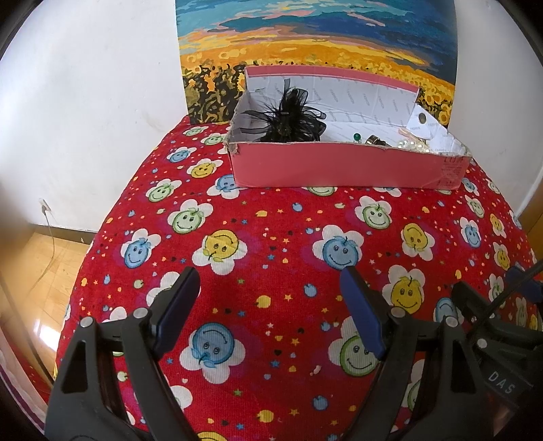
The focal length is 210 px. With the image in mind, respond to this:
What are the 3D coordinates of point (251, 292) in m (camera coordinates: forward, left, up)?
(0.128, 0.011, -0.049)

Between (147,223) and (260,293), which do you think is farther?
(147,223)

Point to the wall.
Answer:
(85, 101)

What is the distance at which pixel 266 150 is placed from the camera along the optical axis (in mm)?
160

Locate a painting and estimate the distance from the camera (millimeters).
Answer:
(315, 40), 220 millimeters

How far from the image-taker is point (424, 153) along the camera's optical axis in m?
0.147

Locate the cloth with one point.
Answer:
(278,237)

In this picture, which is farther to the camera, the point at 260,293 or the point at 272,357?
the point at 260,293

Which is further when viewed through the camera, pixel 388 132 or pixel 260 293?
pixel 388 132

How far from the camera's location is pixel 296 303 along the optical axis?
12.1 centimetres

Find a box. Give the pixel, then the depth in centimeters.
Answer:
(339, 166), 16.8 centimeters

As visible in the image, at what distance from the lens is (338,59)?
0.236 metres

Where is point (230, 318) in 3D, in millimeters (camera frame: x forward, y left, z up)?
(116, 23, -63)

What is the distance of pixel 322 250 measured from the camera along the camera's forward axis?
14.5cm

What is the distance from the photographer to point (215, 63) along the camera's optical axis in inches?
9.92

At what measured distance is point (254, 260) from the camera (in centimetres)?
14.4

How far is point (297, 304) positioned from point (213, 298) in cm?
5.3

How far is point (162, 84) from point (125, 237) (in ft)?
1.085

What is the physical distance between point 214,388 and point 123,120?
529 mm

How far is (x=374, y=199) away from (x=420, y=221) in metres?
0.050

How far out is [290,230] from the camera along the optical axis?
0.519ft
